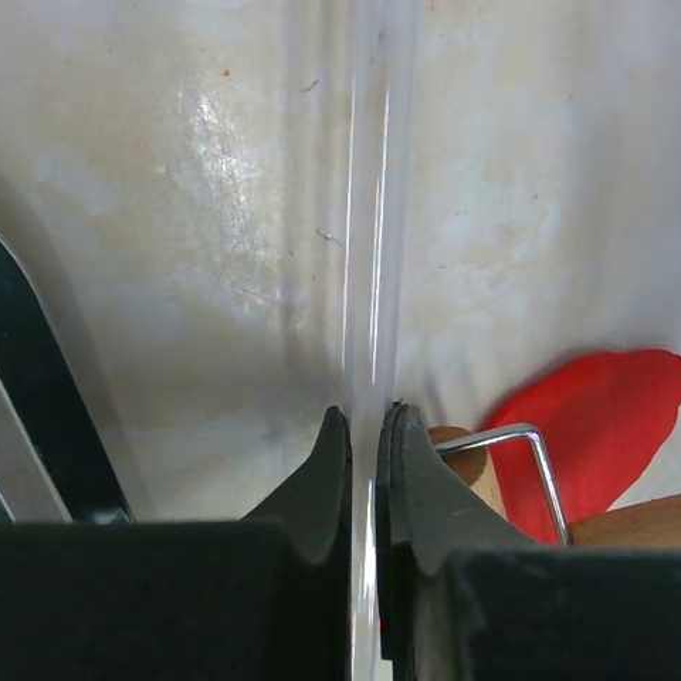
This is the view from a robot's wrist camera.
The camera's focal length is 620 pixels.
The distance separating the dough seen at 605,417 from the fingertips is 10.3 cm.
